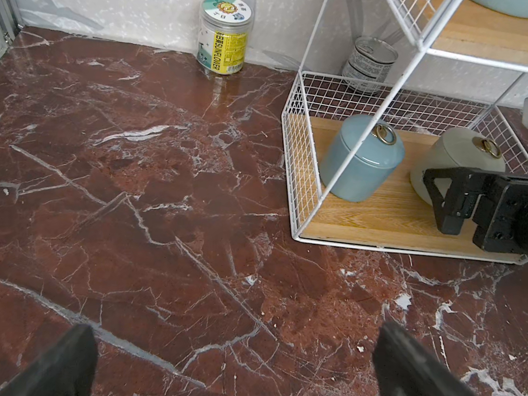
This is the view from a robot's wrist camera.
Question: From the camera's view, would pushing the beige canister at [462, 147] on its right side make it slide toward the small blue canister at [377, 157]?
Answer: yes

Question: Of the beige canister at [462, 147] and the small blue canister at [377, 157], how many sit further right in the photo than the small blue canister at [377, 157]: none or one?
Answer: one

